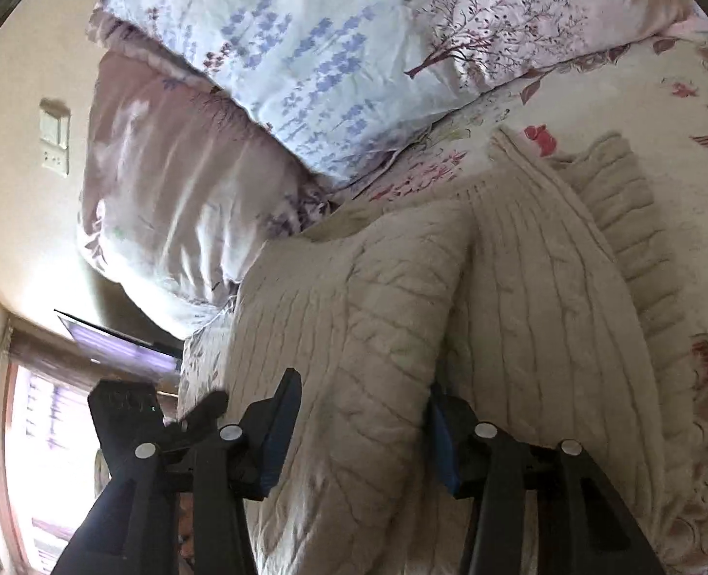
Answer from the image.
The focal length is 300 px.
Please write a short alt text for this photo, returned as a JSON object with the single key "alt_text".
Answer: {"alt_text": "Black gripper jaws at a beige cable-knit item lying on a floral bed, with patterned pillows behind it"}
How far into the scene is pixel (454, 466), counting from the camera? [cm]
Answer: 6.5
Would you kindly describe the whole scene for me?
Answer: A beige, cable-knit item lies on a bed with a floral cover, with black gripper jaws on either side of a raised fold in it. Pillows with flower and tree patterns are behind it. A pale wall and a bright window can be seen on the left, and the view is tilted.
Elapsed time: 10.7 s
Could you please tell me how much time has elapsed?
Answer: 10.7 seconds
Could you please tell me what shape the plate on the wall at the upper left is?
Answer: The plate on the wall is rectangular.
